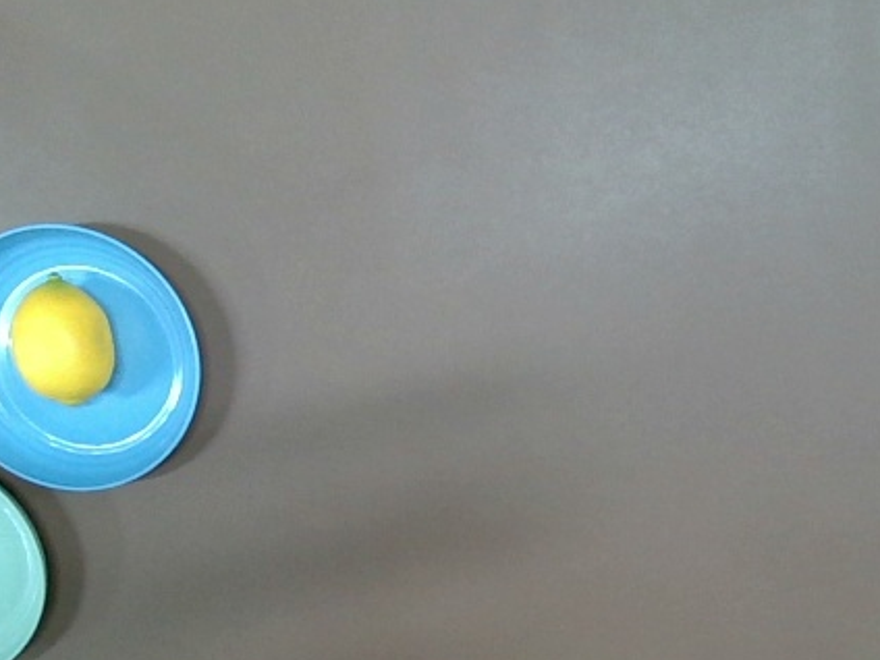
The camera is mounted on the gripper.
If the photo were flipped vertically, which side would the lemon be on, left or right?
left
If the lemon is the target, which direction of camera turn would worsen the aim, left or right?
right
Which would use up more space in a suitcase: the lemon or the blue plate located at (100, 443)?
the blue plate
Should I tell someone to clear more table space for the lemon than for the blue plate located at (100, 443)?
no
